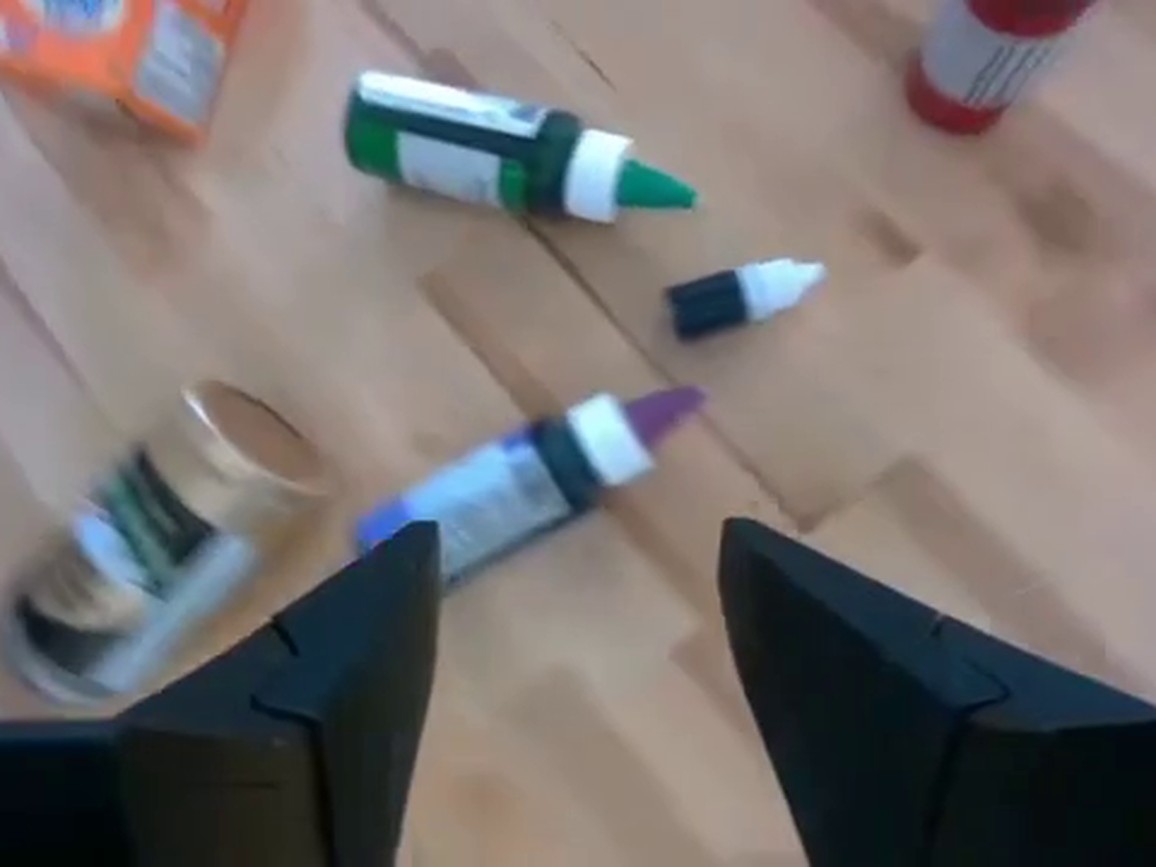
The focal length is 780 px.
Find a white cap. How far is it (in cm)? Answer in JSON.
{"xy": [610, 444], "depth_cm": 23.6}
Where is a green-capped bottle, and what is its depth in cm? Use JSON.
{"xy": [470, 145], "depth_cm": 24.8}
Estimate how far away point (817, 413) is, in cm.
24.9
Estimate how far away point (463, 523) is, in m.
0.242
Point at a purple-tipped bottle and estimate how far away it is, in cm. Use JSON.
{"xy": [523, 482], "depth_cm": 23.7}
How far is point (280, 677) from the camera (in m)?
0.063
